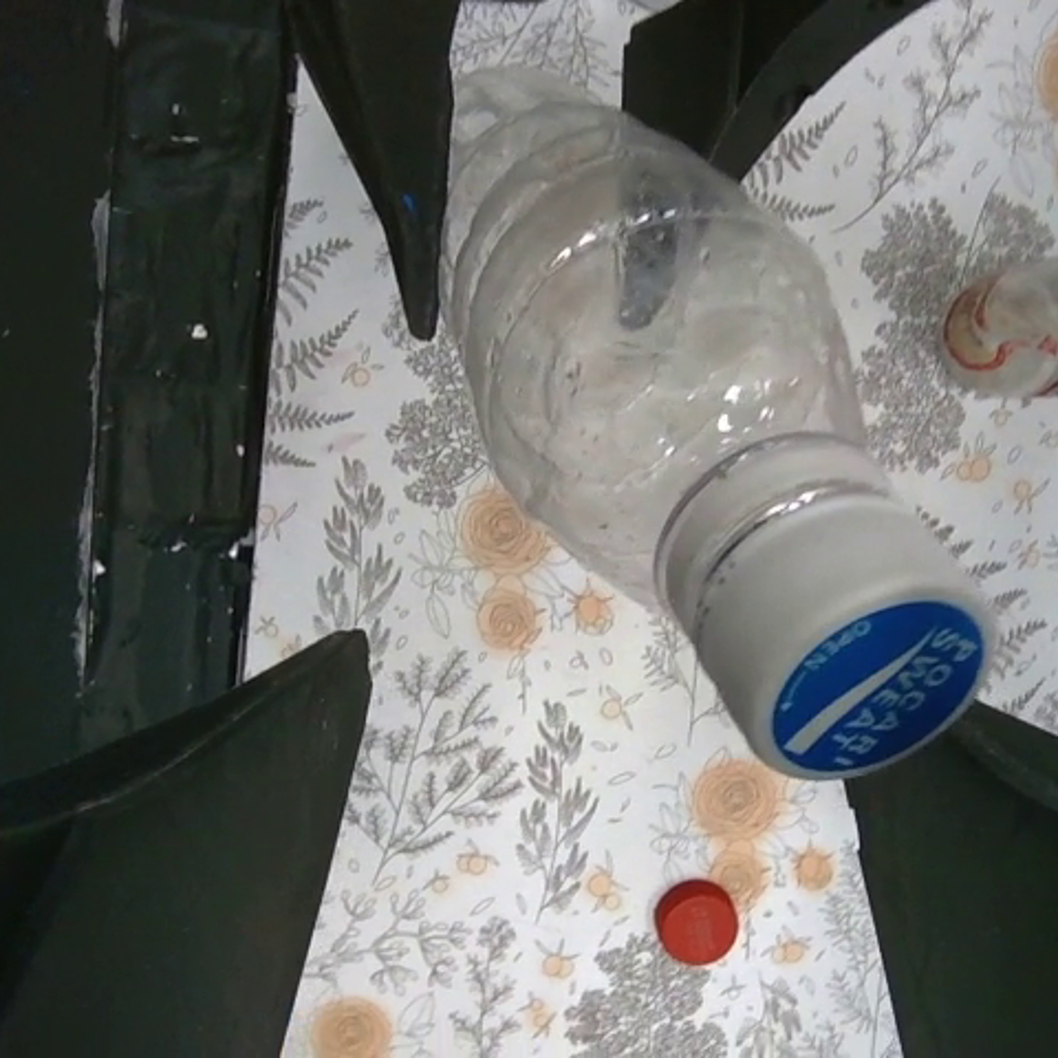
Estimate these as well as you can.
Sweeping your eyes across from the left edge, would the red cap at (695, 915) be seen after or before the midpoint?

after

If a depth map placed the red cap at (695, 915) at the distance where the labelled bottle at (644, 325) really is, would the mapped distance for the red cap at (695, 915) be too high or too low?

too low

